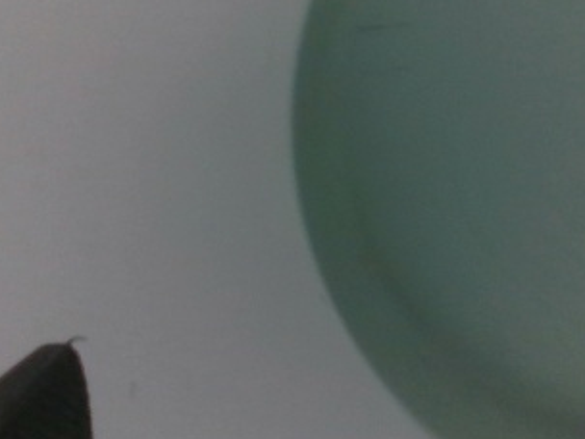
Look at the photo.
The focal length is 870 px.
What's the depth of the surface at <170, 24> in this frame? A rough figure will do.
Approx. 22 cm
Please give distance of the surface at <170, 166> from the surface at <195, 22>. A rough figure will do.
Approx. 4 cm
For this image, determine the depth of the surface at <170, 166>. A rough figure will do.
Approx. 22 cm
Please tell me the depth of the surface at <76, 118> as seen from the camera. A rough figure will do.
Approx. 22 cm
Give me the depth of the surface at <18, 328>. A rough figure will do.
Approx. 22 cm
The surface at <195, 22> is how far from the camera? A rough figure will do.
Approx. 22 cm
